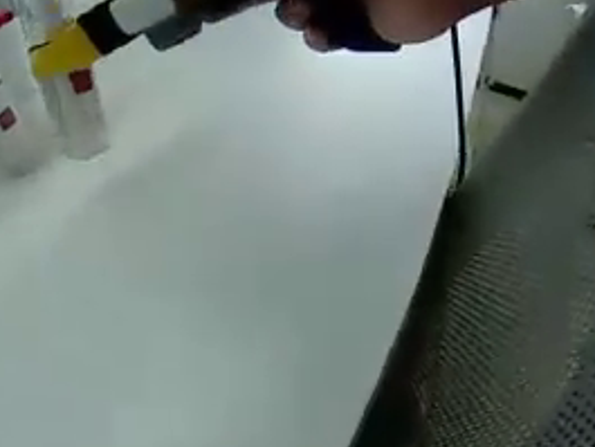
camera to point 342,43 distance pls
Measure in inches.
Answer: That's 9.8 inches.
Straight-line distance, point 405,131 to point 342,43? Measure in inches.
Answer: Estimated: 4.2 inches.
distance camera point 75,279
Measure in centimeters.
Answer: The camera is 23.5 centimeters from point 75,279.
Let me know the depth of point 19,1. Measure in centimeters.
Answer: About 22.9 centimeters from the camera.
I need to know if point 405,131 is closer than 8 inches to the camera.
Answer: Nope.
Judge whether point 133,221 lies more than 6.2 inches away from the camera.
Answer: Yep.
